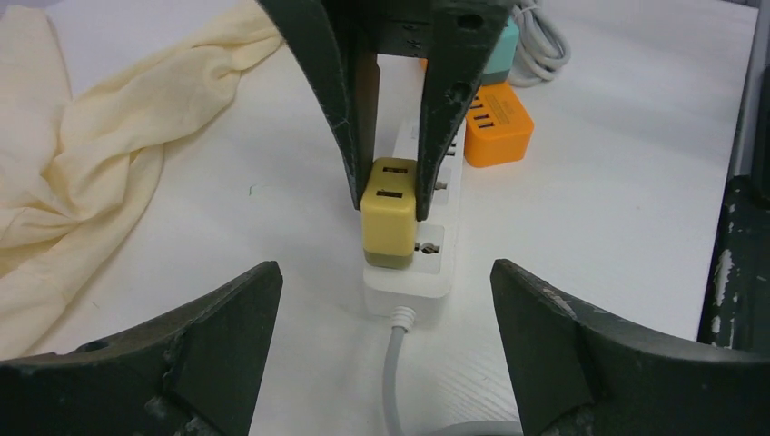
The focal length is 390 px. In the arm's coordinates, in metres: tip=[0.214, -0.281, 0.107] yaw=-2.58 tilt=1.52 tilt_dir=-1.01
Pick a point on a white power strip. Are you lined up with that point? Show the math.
White power strip: pixel (413, 273)
Going straight down, the gripper lands at: (392, 346)
Error right in the image ≈ 0.012 m
Error up in the image ≈ 0.029 m
Image right, in the arm's axes = (cos(yaw), sin(yaw)) = (cos(-2.58), sin(-2.58)) = (-0.846, -0.533)
Image up, in the arm's axes = (-sin(yaw), cos(yaw)) = (0.533, -0.846)
Move = error right × image right + error up × image up = 0.012 × (-0.846, -0.533) + 0.029 × (0.533, -0.846) = (0.005, -0.031) m
Target = tip + move = (0.214, -0.281) + (0.005, -0.031) = (0.219, -0.312) m
Distance to move = √(0.005² + (-0.031)²) = 0.031 m
Lined up (within 0.02 m)? 0.031 ≥ 0.02, so no
